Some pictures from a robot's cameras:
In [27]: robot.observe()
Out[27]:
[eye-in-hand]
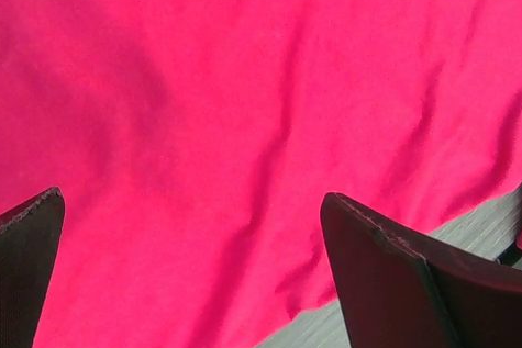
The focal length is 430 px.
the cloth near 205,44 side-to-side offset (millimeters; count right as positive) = 4
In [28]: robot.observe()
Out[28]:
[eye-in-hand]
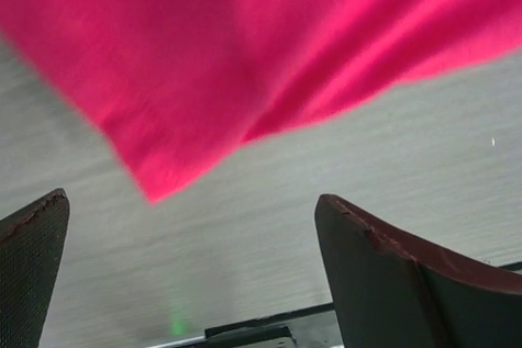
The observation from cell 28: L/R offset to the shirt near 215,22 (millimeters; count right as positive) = 7
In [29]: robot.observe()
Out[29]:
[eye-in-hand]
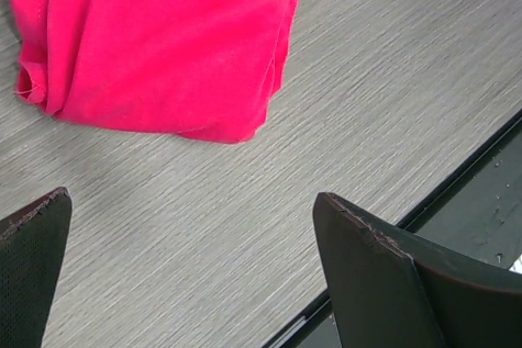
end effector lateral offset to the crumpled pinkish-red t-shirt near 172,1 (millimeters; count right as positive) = -15
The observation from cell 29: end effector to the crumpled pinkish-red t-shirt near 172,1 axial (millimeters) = 141
